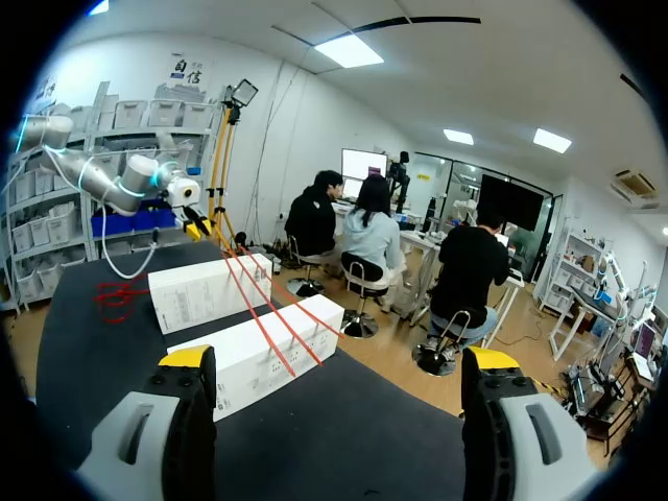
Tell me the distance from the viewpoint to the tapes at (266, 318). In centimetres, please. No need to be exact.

About 30 centimetres.

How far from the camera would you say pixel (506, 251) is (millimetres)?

About 1028 millimetres.

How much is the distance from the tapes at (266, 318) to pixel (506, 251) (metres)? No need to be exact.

About 1.32 metres.

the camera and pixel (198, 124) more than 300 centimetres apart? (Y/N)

N.

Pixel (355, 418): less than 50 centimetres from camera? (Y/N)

Y.

